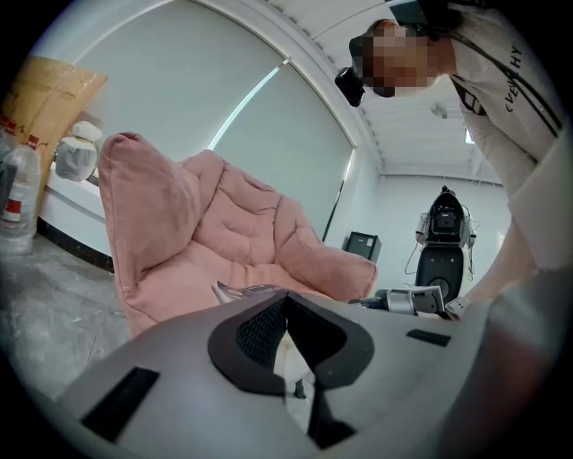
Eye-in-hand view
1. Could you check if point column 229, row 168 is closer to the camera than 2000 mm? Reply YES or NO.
YES
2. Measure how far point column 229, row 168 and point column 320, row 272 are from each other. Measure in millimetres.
645 mm
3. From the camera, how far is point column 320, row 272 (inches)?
14.4 in
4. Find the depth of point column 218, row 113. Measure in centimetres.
78.7 cm
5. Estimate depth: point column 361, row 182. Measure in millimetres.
1965 mm
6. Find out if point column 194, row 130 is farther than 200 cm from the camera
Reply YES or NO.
NO
